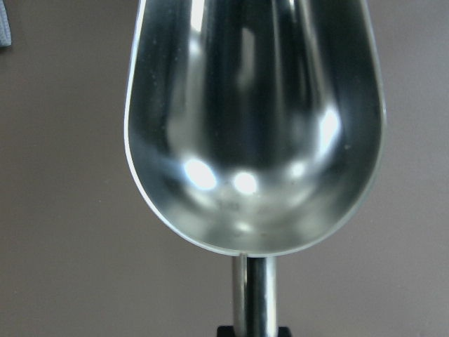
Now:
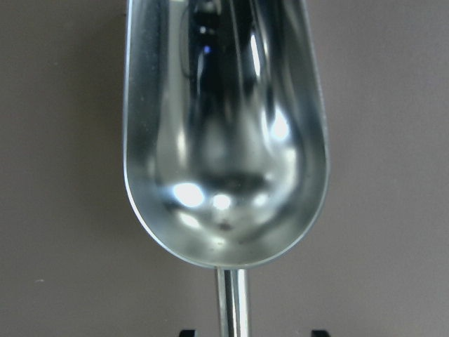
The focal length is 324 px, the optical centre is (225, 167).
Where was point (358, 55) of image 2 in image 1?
hidden
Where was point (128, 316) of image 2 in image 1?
out of view
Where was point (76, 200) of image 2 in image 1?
[113, 281]
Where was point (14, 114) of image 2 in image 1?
[78, 237]
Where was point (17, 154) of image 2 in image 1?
[77, 259]
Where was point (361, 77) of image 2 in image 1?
hidden
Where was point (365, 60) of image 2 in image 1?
hidden
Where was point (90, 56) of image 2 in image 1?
[123, 202]
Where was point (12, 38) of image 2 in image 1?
[80, 197]
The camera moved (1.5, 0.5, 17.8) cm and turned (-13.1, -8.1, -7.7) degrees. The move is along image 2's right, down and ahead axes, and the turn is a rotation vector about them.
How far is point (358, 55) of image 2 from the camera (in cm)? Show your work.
Match in image 1: hidden, so can't triangulate
Depth by eye ≈ 16.1 cm
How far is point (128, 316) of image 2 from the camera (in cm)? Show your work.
Match in image 1: out of view, so can't triangulate
Depth by eye ≈ 23.2 cm
